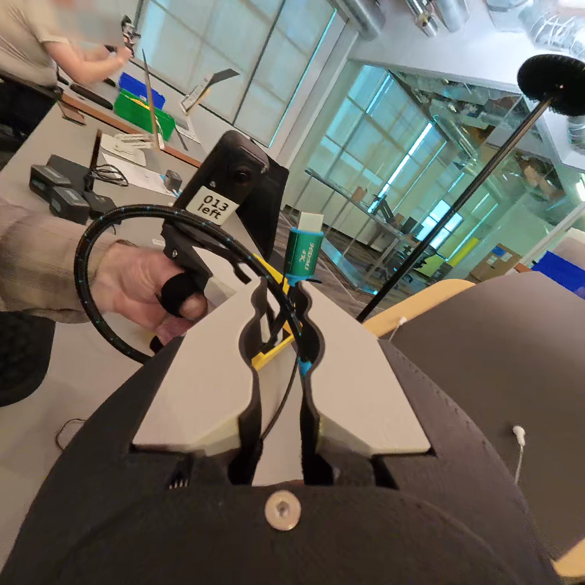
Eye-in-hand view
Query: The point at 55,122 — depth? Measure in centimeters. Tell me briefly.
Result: Its depth is about 111.3 cm.
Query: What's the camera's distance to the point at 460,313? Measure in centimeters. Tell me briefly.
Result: Maybe 46.3 cm.
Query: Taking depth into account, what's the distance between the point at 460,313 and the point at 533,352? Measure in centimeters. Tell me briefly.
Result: Roughly 10.2 cm in a straight line.
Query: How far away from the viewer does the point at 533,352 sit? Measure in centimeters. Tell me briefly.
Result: It's roughly 41.3 cm from the lens.
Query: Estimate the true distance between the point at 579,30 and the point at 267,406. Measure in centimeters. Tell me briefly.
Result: Somewhere around 341.9 cm.
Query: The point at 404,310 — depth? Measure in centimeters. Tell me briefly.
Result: Somewhere near 48.3 cm.
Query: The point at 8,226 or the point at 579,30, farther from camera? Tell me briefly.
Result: The more distant is the point at 579,30.
